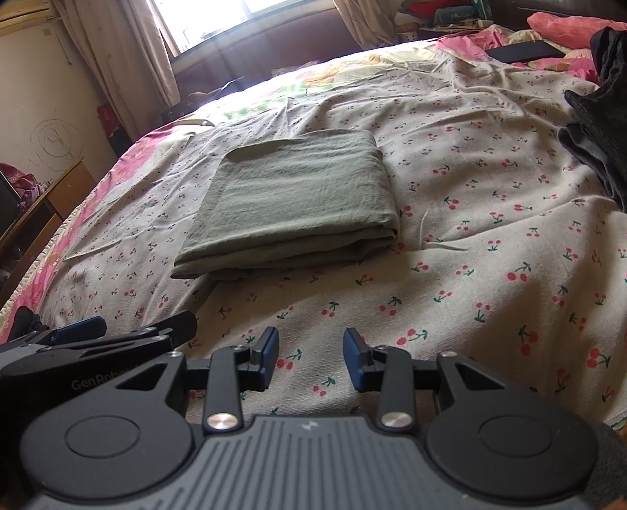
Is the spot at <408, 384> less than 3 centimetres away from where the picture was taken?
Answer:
No
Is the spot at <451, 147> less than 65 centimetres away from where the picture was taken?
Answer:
Yes
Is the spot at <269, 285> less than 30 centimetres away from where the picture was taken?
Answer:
Yes
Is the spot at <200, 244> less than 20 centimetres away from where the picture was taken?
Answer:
No
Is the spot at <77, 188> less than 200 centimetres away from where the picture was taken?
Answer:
Yes
